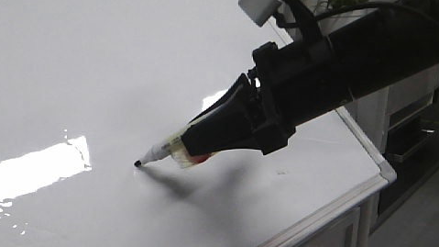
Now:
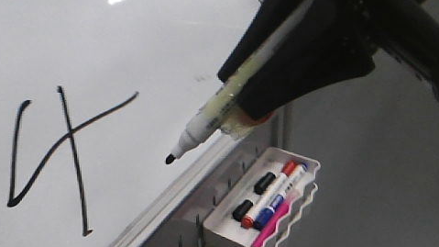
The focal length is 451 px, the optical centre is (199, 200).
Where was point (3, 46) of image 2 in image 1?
[128, 122]
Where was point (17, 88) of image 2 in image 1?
[131, 154]
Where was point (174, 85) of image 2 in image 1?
[258, 176]
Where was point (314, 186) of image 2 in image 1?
out of view
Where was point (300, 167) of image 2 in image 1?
out of view
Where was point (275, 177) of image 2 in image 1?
out of view
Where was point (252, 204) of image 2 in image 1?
out of view
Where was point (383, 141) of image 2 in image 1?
out of view
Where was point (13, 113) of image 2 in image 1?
[124, 171]
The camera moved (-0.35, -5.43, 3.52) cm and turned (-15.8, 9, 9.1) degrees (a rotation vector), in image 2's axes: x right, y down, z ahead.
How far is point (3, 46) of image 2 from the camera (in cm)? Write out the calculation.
In image 1: (128, 122)
Lens distortion: small
With the camera's turn undone = (128, 122) rotated by (15.8, -9, -9.1) degrees = (19, -2)
Shift in y = -2 - 46 = -48 px
Pixels from centre = -2 - 200 = -202 px
Depth = (focal length * move down - pixels from centre * move ahead) / shift = (451 * (-5.43) - (-202) * 3.52) / (-48) = (-2448.93 - (-711.04)) / (-48) = -1737.89 / (-48) = 36.2 cm
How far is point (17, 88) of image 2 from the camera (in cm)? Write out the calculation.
In image 1: (131, 154)
Lens distortion: small
With the camera's turn undone = (131, 154) rotated by (15.8, -9, -9.1) degrees = (31, 36)
Shift in y = 36 - 88 = -52 px
Pixels from centre = 36 - 200 = -164 px
Depth = (focal length * move down - pixels from centre * move ahead) / shift = (451 * (-5.43) - (-164) * 3.52) / (-52) = (-2448.93 - (-577.28)) / (-52) = -1871.65 / (-52) = 36.0 cm
